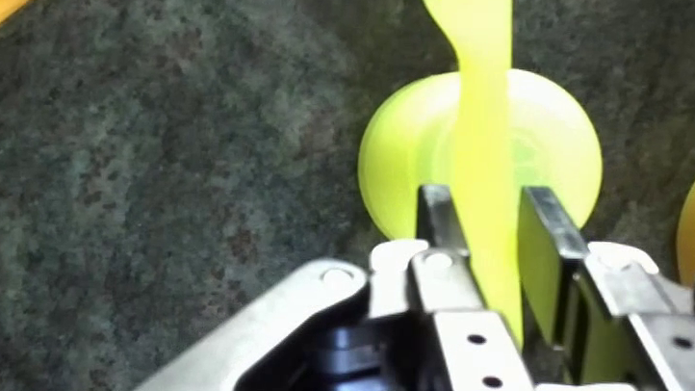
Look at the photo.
Of the point at x=44, y=221 and the point at x=432, y=224, which lies nearer to the camera? -> The point at x=432, y=224
From where the camera stands, is the point at x=92, y=97 or the point at x=538, y=255 closer? -> The point at x=538, y=255
Check: the point at x=87, y=332 nearer than 5 inches to camera? -> No
Distance of the point at x=119, y=26 from the lens? A rough figure will do. -> 11 inches
Estimate the camera's range to the point at x=300, y=212. A rough figure will do. -> 11 inches
